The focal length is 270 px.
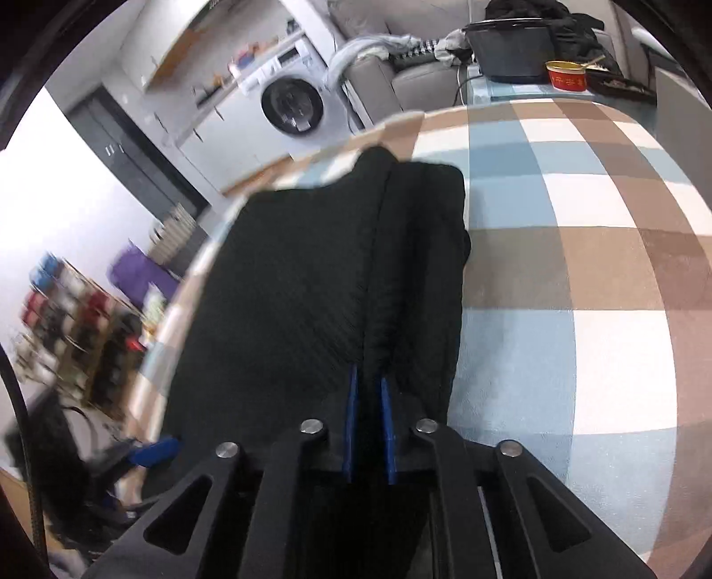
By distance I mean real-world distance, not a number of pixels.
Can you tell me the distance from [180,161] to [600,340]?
128.58 inches

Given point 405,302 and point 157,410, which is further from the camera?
point 157,410

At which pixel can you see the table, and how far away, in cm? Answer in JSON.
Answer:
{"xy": [579, 250], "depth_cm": 13.0}

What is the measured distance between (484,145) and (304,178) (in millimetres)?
276

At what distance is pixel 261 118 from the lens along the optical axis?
65.19 inches

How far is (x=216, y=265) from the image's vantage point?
22.6 cm

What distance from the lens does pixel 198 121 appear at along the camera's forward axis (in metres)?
1.722

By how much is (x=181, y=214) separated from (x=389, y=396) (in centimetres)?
170.1

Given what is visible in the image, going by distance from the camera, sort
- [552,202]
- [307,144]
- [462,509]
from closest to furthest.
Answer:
1. [462,509]
2. [552,202]
3. [307,144]

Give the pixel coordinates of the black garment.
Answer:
(289, 285)

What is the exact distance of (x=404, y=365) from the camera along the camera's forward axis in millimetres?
117

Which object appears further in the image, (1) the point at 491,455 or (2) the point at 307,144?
(2) the point at 307,144

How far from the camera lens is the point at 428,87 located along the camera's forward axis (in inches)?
39.68

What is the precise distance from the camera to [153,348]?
1.106ft

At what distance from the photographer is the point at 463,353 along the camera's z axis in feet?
0.438

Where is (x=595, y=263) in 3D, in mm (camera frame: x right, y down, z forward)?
(139, -26, 120)

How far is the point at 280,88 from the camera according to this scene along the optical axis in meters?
1.349

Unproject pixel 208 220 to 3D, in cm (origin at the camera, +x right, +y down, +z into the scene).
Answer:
(-164.6, -89.3, 237.4)

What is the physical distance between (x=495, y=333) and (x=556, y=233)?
86 millimetres
